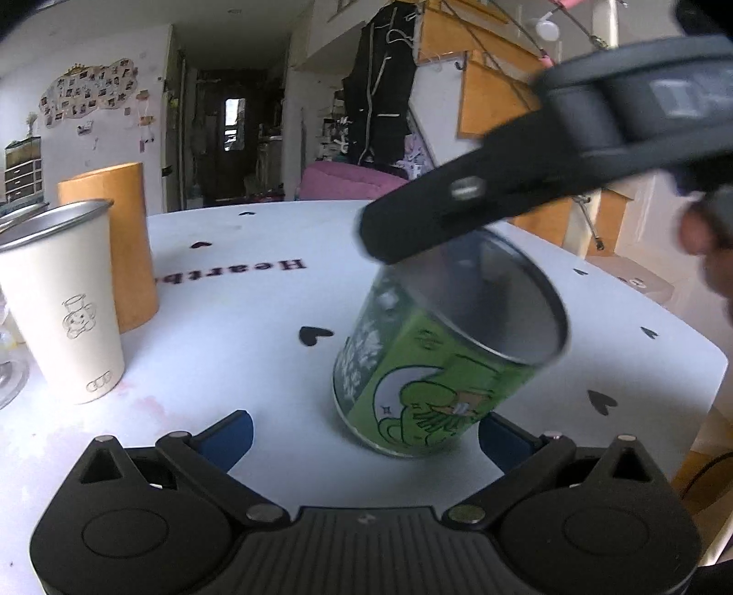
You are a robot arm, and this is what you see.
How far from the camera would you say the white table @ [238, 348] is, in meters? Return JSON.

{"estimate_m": 0.210}

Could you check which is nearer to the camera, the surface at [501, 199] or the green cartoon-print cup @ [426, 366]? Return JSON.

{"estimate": "surface at [501, 199]"}

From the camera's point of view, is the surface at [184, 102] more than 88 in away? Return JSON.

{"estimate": true}

